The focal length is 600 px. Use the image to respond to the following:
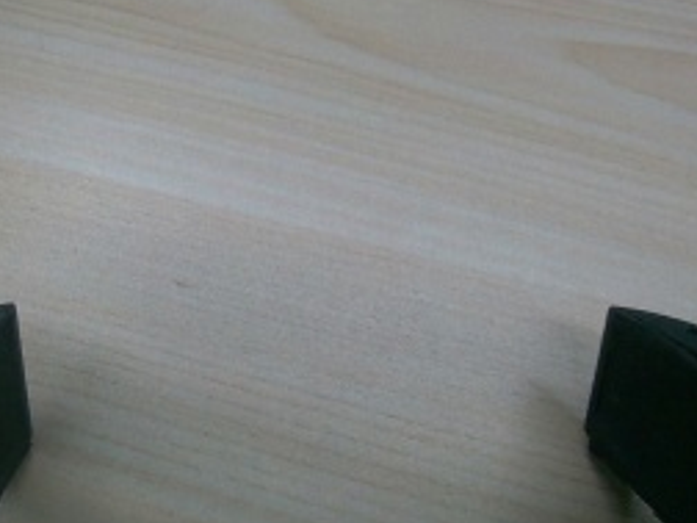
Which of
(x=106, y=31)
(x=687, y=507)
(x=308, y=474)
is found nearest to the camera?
(x=687, y=507)

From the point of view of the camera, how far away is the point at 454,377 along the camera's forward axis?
10.9cm

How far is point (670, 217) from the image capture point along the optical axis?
133 mm

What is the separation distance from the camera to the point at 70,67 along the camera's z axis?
13.2cm

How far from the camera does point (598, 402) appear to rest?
0.300 feet

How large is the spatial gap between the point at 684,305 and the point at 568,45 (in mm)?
68

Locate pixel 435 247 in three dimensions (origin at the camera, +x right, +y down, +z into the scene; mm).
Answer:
(16, -3, 121)

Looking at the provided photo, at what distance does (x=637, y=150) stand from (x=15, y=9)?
0.148 meters

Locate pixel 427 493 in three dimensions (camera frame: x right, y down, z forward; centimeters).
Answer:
(1.2, 3.7, 9.8)

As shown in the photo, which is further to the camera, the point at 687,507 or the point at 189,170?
the point at 189,170

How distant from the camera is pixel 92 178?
119 mm

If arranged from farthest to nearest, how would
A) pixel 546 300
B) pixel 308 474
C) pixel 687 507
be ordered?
pixel 546 300
pixel 308 474
pixel 687 507

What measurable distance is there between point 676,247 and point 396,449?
0.071m

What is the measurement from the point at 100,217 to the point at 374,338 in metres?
0.059

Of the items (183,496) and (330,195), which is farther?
(330,195)

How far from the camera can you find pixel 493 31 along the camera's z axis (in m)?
0.154

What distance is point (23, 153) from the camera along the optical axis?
0.119m

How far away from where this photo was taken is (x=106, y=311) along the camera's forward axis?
4.14 inches

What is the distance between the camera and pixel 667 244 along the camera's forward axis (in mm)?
129

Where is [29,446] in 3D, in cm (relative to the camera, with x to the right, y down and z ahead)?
(-5.2, 3.0, 9.0)

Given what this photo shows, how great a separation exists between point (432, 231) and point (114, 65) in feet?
0.267

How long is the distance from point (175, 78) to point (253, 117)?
0.070 ft

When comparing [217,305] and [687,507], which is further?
[217,305]
